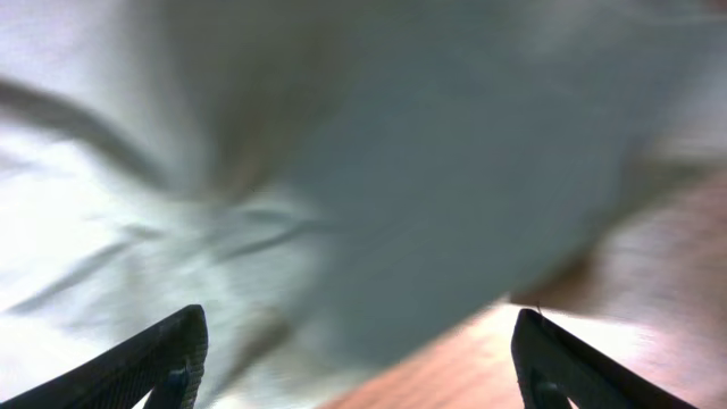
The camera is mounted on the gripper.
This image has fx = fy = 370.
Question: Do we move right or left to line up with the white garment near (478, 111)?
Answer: right

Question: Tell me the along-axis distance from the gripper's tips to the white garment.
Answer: 1.9 centimeters

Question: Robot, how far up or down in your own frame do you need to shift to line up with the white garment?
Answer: 5.4 centimeters up

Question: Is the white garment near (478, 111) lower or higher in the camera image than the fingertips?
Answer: higher

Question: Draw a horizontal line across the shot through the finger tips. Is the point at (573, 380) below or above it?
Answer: below

